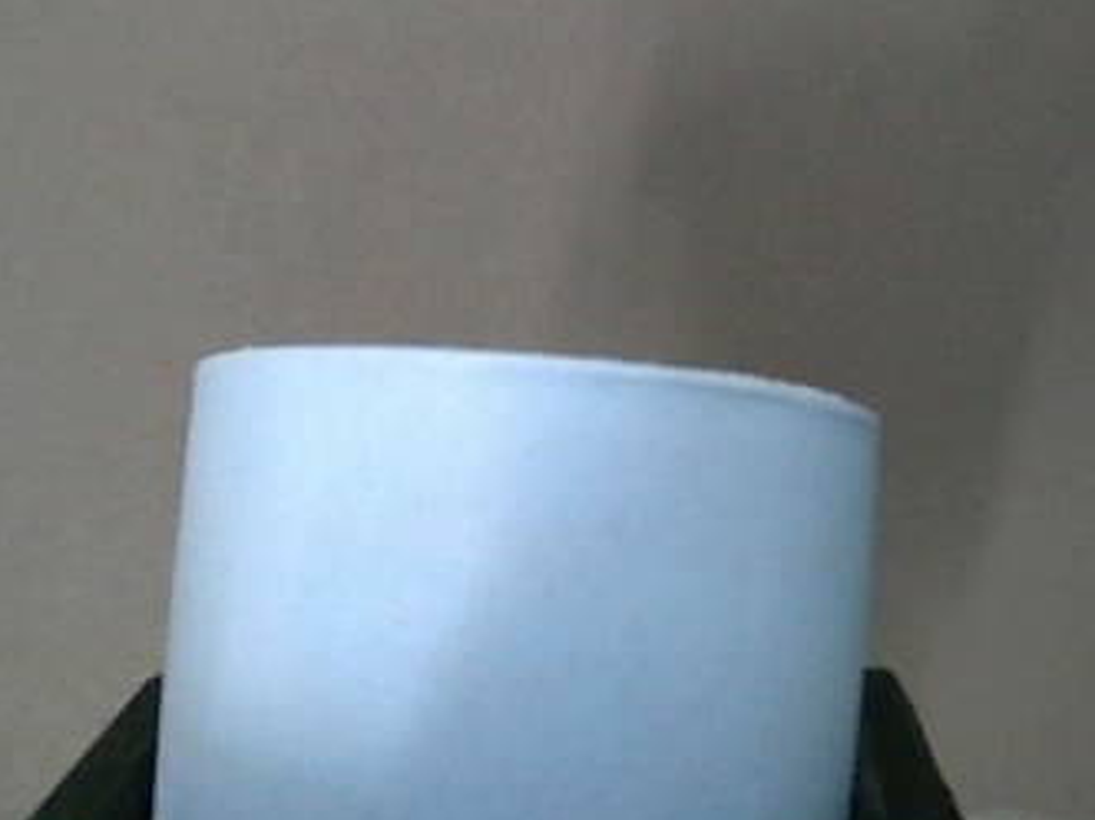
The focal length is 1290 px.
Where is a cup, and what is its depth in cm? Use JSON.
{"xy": [521, 619], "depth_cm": 10.2}
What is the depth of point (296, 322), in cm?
27.9
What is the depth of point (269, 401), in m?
0.113
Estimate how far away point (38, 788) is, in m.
0.283
